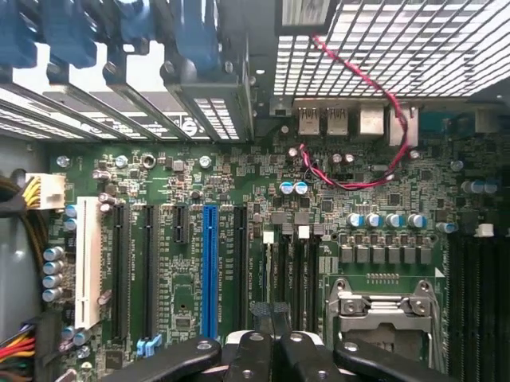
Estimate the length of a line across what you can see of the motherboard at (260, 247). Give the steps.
Real size ≈ 26.5 cm
Edge pixels: (63, 252), (448, 243)
Apparent size = √((448 − 63)² + (252 − 243)²) = 385 px
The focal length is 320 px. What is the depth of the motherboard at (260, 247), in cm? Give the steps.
Depth = focal length × real size / apparent size = 320 × 26.5 / 385 = 22.0 cm
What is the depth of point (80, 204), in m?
0.204
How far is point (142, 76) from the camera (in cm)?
11.1
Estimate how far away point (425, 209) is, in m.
0.212
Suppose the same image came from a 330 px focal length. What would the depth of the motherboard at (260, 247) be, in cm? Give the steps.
Depth = focal length × real size / apparent size = 330 × 26.5 / 385 = 22.7 cm
